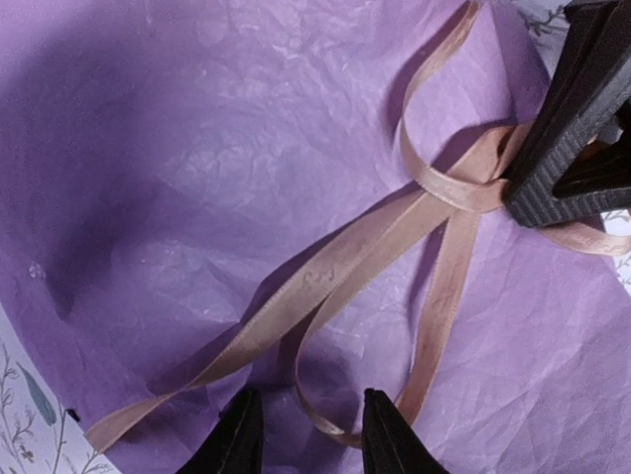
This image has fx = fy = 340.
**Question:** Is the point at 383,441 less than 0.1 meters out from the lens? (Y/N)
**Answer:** Y

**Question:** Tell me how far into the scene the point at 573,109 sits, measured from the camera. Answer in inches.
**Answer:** 2.9 inches

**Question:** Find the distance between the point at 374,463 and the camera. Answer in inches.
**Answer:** 3.1 inches

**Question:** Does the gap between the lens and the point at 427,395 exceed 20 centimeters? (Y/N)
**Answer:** N

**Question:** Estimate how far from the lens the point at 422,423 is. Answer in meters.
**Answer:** 0.098 meters

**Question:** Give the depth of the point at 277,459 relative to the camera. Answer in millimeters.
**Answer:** 99 millimeters

